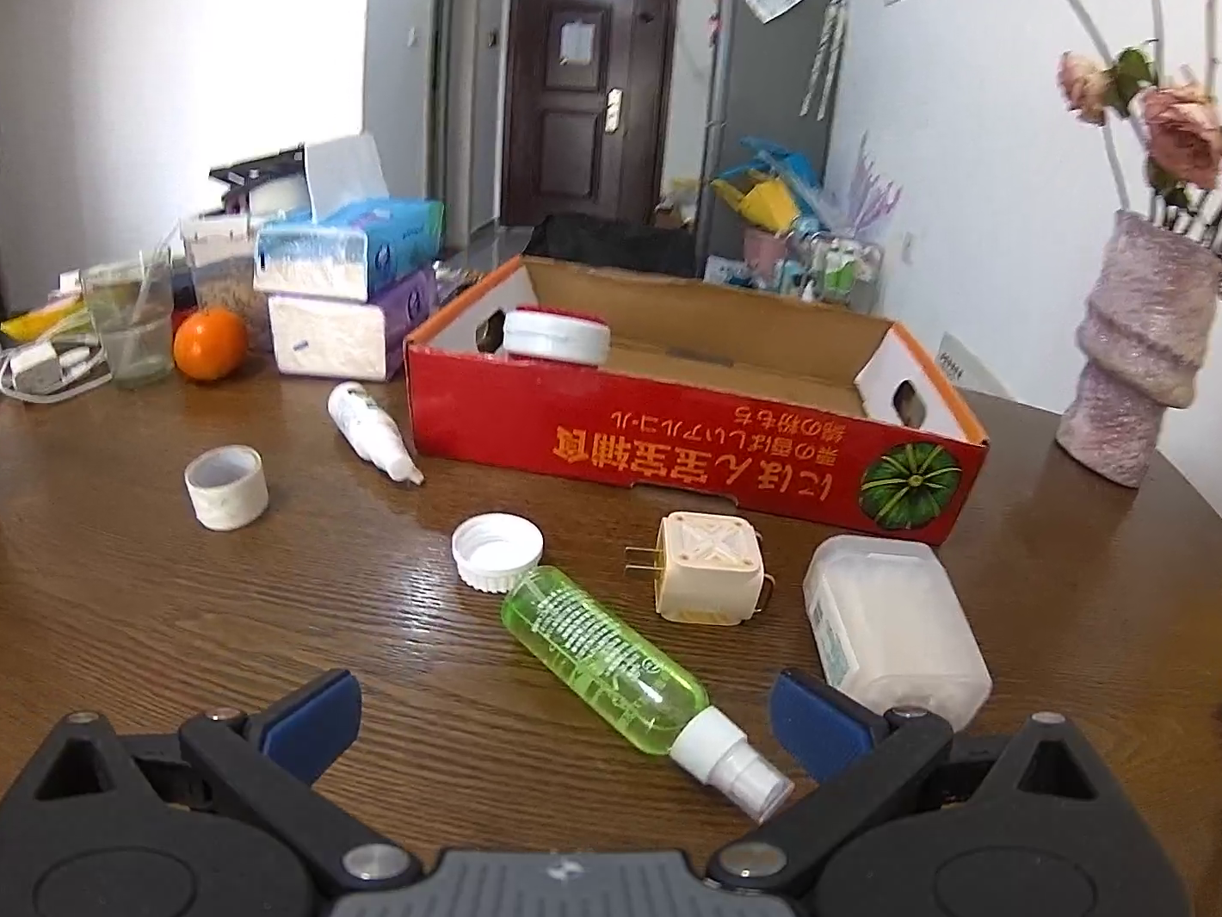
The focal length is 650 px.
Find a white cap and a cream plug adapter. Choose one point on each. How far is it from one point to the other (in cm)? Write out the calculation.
White cap: pixel (497, 551), depth ≈ 29.4 cm
Cream plug adapter: pixel (707, 568), depth ≈ 26.6 cm
Difference across the image ≈ 9.1 cm
Depth difference = 29.4 - 26.6 = 2.8 cm
Total distance = √(difference across the image² + depth difference²) = √(9.1² + 2.8²) = 9.5 cm
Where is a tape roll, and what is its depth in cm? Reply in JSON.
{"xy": [226, 486], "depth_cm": 30.4}
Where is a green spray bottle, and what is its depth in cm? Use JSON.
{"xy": [613, 657], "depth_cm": 22.8}
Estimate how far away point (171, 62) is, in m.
2.055
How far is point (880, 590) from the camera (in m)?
0.247
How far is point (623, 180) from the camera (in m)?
4.233
